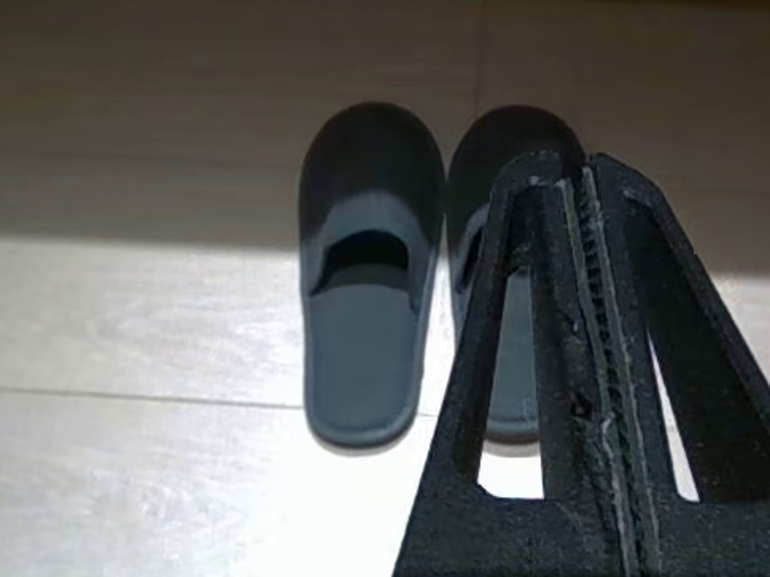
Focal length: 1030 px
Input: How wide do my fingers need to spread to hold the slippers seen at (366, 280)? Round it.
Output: It's about 10 centimeters across.
